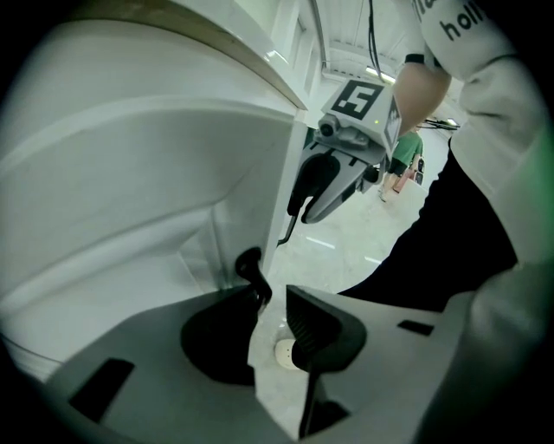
[request] the depth at pixel (299, 277), in cm? Answer in JSON.
[reply] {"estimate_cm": 70.5}
[request] What's the distance to pixel (314, 261) from the camera position, in cm? Answer in JSON.
[reply] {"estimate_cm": 81.3}
[request] Can you tell how far pixel (326, 129) is from the camera, in cm? Answer in JSON.
[reply] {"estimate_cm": 13.7}
[request] Tell me which of pixel (363, 237) and pixel (265, 316) sits nearer to the lens. Answer in JSON.
[reply] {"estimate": "pixel (265, 316)"}
